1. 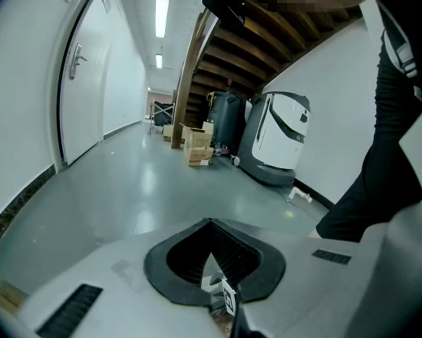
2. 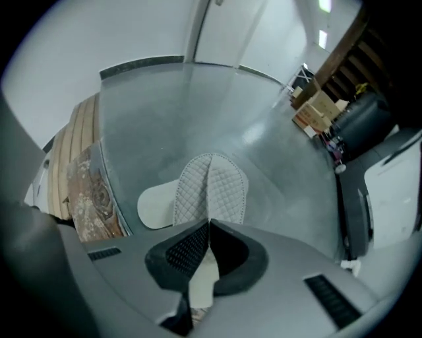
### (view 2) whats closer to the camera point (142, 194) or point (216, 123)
Point (142, 194)

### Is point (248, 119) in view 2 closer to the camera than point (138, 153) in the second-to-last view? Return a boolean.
True

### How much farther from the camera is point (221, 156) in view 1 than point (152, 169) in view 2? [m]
1.72 meters

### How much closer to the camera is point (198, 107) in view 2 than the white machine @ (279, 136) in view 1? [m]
0.70 meters

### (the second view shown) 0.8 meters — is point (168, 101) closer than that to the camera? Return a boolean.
True

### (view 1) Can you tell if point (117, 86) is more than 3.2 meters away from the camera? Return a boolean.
False

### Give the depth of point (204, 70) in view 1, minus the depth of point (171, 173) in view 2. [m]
1.23 meters

